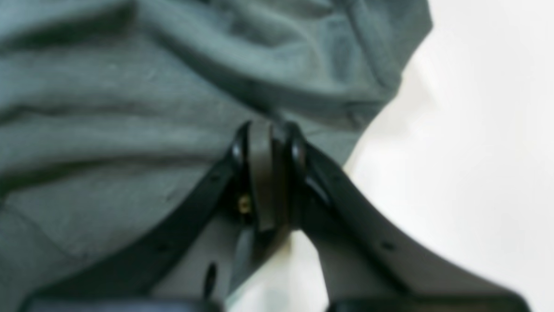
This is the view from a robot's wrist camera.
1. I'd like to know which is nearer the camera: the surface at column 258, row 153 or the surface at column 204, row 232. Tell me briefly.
The surface at column 204, row 232 is nearer.
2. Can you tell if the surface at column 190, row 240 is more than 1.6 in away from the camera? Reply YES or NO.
YES.
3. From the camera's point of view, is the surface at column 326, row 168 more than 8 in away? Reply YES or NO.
NO.
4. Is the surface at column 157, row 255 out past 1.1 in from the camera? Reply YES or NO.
YES.
